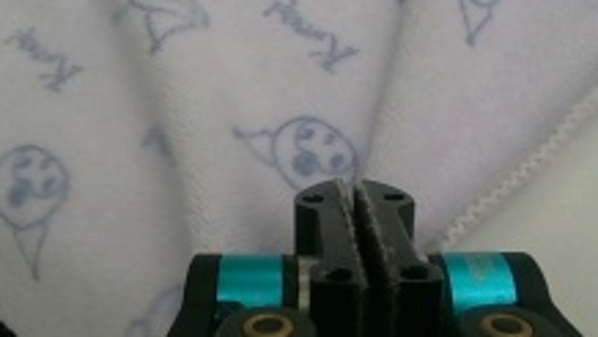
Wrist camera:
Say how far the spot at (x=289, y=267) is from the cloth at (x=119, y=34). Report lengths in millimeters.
From the spot at (x=289, y=267) to the cloth at (x=119, y=34) it is 100 mm.

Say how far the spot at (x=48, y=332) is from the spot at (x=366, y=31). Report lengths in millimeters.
From the spot at (x=48, y=332) to the spot at (x=366, y=31) it is 108 mm.

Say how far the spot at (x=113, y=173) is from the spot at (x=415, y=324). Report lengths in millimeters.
From the spot at (x=113, y=173) to the spot at (x=415, y=324) it is 83 mm.

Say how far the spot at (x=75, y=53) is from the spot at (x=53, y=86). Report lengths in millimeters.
From the spot at (x=75, y=53) to the spot at (x=53, y=86) it is 12 mm.

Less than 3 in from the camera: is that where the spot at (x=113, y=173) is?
No

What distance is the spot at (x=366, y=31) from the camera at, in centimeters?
Relative to the camera, the spot at (x=366, y=31) sits at a depth of 16.2 cm.

